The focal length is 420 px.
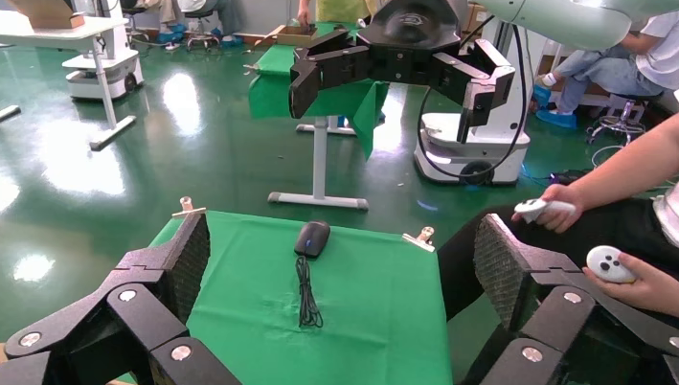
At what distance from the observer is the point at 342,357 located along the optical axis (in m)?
0.655

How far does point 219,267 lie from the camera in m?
0.801

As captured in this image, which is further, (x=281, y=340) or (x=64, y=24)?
(x=64, y=24)

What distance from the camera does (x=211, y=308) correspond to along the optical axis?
71.5cm

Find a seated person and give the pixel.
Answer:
(657, 209)

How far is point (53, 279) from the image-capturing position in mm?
1853

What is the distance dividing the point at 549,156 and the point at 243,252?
2.913m

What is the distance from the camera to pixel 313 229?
0.880 meters

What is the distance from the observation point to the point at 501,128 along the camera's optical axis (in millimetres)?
2552

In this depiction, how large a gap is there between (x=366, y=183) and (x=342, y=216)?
0.396 meters

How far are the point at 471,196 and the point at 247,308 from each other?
2.125 metres

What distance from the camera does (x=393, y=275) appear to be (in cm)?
82.5

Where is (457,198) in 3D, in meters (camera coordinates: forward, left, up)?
(2.580, -0.712, -0.040)

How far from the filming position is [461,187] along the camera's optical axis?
8.857 feet

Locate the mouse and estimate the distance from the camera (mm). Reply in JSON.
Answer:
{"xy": [312, 238], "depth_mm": 860}

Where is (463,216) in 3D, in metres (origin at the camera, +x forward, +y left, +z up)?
(2.427, -0.709, -0.142)

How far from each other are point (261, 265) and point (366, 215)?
158.8 centimetres

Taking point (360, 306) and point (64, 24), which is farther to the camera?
point (64, 24)

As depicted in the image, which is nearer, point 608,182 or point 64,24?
point 608,182
